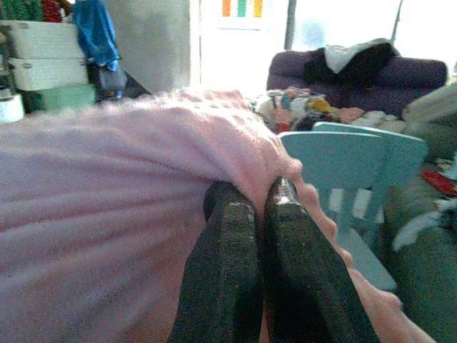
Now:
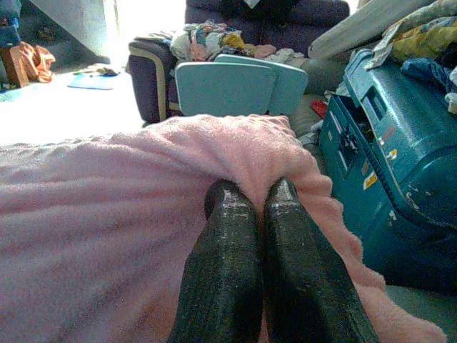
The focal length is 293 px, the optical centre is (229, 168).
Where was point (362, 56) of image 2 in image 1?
out of view
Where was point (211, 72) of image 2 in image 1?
[314, 142]
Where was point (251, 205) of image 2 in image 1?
on the gripper
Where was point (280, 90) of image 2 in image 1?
[391, 160]
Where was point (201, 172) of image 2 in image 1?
moved
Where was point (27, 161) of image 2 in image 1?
out of view
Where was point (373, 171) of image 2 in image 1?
out of view
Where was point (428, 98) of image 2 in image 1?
out of view
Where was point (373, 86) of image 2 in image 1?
out of view
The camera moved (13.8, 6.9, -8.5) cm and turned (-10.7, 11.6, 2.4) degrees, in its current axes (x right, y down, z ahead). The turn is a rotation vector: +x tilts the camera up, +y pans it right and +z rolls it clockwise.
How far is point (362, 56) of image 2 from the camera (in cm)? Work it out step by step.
Same point in image 1: out of view, so can't triangulate
Depth by eye ≈ 83.5 cm
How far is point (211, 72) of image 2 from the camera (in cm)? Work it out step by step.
Same point in image 1: (314, 142)
Lens distortion: small
With the camera's turn undone = (314, 142) rotated by (10.7, -11.6, -2.4) degrees = (252, 85)
Parallax in x = 252 - 211 = 41 px
Pixels from centre = 252 - 229 = 23 px
Depth = (focal length · move right - pixels from centre · move ahead) / parallax = (293 · 13.8 - 23 · (-8.5)) / 41 = (4043.4 - (-195.5)) / 41 = 4238.9 / 41 = 103.4 cm
